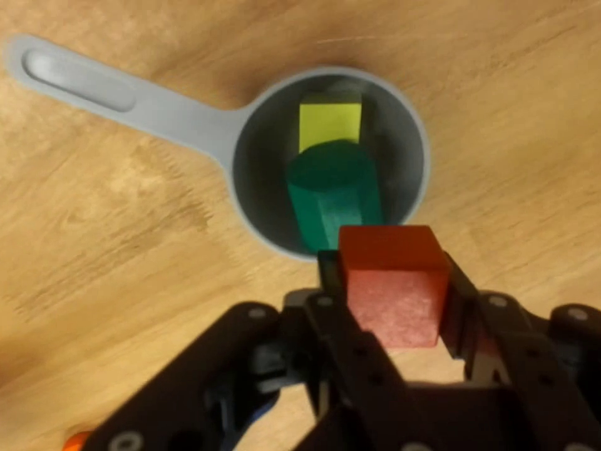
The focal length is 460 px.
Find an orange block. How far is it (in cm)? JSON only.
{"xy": [395, 307], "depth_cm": 14.5}
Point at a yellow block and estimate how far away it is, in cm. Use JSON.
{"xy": [329, 121], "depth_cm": 20.4}
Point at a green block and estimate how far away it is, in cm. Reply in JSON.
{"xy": [335, 195], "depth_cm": 18.5}
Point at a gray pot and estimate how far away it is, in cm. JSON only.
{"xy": [179, 119], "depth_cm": 17.9}
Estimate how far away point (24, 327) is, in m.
0.284
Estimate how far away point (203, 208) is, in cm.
25.9
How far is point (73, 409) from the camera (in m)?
0.318
